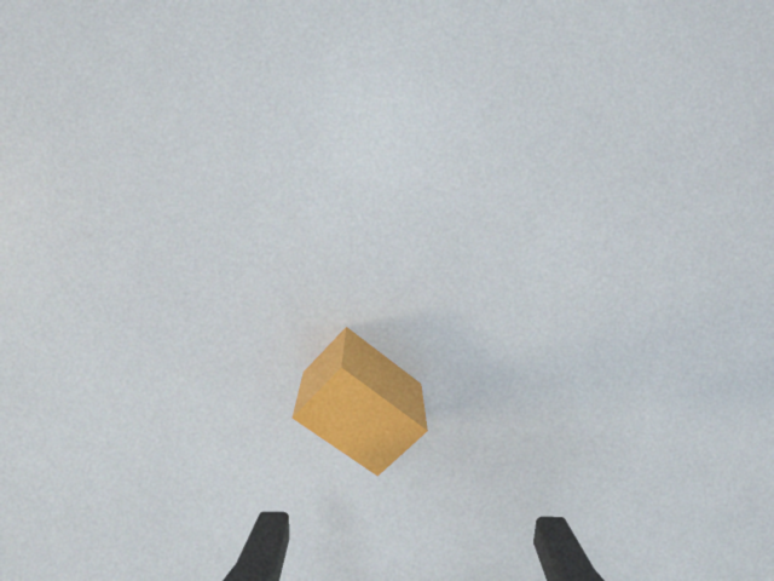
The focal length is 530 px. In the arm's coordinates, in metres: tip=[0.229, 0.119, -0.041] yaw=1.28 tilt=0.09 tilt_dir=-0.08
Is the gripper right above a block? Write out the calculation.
Block: pixel (360, 403)
Where the gripper would land: (404, 421)
Gap right in the picture ≈ -0.016 m
Gap up in the picture ≈ 0.029 m
Picture right, in the arm's axes = (cos(yaw), sin(yaw)) = (cos(1.28), sin(1.28)) = (0.287, 0.958)
Picture up, in the arm's axes = (-sin(yaw), cos(yaw)) = (-0.958, 0.287)
Move = gap right × picture right + gap up × picture up = -0.016 × (0.287, 0.958) + 0.029 × (-0.958, 0.287) = (-0.032, -0.007) m
Target = tip + move = (0.229, 0.119) + (-0.032, -0.007) = (0.197, 0.112) m
Length of the move = √((-0.032)² + (-0.007)²) = 0.033 m
Lined up (within 0.02 m)? 0.033 ≥ 0.02, so no
